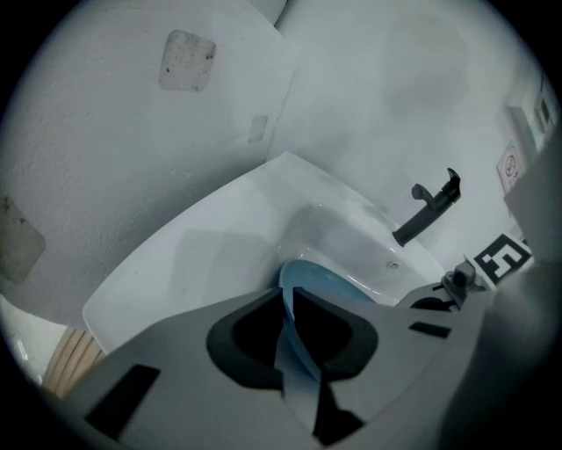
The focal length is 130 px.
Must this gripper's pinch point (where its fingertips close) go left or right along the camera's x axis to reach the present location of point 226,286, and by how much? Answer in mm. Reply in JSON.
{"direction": "left", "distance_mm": 55}

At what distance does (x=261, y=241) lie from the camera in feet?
0.456

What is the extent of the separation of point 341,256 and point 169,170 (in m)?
0.335

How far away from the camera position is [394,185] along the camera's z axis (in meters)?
0.269

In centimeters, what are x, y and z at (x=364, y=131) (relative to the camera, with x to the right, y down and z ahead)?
(18.3, -20.8, 23.2)

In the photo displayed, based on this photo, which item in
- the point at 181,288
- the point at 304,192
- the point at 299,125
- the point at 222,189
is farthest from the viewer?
the point at 299,125

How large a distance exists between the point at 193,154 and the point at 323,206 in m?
0.218

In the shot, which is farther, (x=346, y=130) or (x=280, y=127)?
(x=280, y=127)

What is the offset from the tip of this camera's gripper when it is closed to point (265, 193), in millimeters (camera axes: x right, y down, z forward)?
(-32, -97, 73)

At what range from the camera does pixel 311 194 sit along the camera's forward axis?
0.765ft

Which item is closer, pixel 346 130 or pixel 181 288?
pixel 181 288

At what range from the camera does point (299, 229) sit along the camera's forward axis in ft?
0.771

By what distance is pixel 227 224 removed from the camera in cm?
12.9

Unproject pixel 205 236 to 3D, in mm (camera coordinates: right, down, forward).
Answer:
(-71, 11, 111)

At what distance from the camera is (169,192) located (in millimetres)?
137

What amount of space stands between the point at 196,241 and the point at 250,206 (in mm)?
75

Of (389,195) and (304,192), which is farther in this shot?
(389,195)

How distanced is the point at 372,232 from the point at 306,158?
0.773ft

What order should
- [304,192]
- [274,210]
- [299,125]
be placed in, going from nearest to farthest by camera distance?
[274,210]
[304,192]
[299,125]

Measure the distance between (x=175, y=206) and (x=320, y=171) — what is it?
29.7cm

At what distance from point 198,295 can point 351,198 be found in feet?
1.052

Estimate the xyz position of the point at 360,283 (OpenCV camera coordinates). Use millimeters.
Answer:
(198, 151, 293)

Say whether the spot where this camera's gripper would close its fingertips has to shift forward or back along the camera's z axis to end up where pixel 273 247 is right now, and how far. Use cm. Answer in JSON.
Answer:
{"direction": "forward", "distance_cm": 3.4}

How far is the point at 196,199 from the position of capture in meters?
0.195

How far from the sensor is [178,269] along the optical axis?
0.086m

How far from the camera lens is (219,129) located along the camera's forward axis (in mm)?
153

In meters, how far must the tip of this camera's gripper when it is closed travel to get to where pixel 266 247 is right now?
0.048
